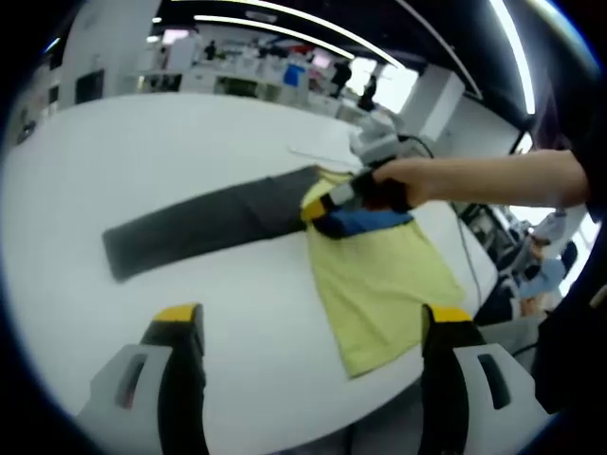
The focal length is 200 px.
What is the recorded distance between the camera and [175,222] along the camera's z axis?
24.1cm

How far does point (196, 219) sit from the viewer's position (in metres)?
0.26

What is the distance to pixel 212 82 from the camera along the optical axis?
5.214 feet

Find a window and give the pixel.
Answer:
(394, 85)

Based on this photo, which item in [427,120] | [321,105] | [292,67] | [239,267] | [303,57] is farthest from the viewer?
[303,57]

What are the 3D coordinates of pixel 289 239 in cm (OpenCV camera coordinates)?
(-3.3, 2.7, 30.5)

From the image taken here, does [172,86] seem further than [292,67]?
Yes

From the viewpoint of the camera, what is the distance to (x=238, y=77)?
1.69 metres

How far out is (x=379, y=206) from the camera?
0.965 ft

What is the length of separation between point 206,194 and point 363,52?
6382mm

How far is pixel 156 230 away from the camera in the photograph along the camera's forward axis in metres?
0.22

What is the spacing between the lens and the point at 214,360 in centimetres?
14.7

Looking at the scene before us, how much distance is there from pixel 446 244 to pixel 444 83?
4306 mm

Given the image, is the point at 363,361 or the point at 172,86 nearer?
the point at 363,361

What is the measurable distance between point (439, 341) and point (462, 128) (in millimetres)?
5346

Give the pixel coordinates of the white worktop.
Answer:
(142,142)

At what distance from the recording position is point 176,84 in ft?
8.21

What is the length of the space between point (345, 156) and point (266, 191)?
15.50 inches

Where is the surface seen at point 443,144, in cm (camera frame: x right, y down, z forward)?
(325.3, -189.7, 392.9)
